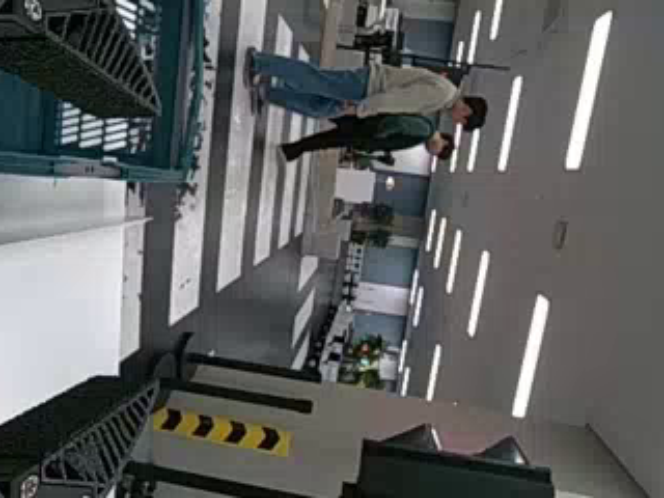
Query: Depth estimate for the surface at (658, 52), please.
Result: 287.5 cm
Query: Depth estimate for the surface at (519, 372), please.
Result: 445.1 cm
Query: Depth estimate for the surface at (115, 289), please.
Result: 64.5 cm
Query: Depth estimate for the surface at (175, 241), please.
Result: 252.1 cm
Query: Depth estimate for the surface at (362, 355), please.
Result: 1081.0 cm
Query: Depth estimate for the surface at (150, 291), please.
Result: 232.0 cm
